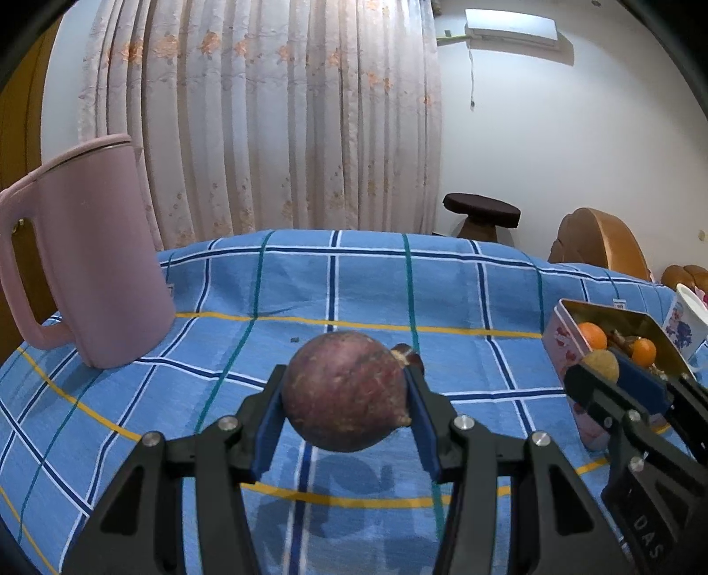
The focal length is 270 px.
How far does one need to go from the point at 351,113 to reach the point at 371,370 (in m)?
1.418

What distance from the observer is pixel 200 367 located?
203 mm

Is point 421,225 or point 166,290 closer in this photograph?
point 166,290

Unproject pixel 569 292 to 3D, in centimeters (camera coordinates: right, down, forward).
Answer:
(26.3, -1.2, 23.7)

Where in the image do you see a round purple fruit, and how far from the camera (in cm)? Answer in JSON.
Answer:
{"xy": [344, 396], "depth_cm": 8.2}

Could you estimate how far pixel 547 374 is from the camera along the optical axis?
19.3cm

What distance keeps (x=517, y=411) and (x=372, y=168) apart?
156.3 cm

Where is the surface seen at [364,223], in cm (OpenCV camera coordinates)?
(11.1, -46.7, 154.4)

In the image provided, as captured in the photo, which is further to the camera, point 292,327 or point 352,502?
point 292,327

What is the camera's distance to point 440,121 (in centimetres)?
185.1

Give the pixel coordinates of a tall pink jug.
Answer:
(92, 261)

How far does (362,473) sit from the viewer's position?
5.46 inches

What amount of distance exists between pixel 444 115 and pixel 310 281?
2.469m

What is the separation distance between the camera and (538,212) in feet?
6.003

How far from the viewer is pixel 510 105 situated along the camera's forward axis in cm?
149.6

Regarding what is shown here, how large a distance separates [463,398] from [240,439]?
167 mm

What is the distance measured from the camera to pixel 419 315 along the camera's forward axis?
25.6 cm

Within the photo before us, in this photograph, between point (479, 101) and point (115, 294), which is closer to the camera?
point (115, 294)

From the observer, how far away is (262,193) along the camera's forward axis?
1.020m
